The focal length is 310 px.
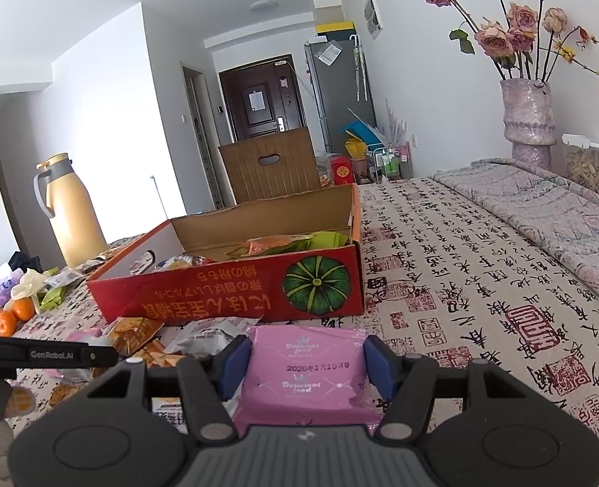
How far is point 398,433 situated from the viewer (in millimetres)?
52

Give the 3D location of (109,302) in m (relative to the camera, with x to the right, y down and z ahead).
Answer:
(-0.226, 0.065, 0.308)

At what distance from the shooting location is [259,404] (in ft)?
0.332

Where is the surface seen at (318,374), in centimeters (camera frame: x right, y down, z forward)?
(0.7, 5.0, 11.0)

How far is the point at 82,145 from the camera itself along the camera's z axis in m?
2.504

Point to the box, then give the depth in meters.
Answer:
(224, 297), 0.274 meters

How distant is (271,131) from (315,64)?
1954 mm

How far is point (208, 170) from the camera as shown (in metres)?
3.558

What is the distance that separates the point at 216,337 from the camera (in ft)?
0.766

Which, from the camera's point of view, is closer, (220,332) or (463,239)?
(220,332)

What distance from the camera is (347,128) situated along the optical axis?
8.636ft

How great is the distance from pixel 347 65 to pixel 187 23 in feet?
7.066

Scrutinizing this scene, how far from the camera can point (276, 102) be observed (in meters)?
4.344

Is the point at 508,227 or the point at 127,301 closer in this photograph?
the point at 127,301

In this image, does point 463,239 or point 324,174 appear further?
point 324,174

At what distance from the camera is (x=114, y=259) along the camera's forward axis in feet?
1.189

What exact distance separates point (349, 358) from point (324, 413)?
0.026 m

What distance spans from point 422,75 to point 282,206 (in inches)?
53.79
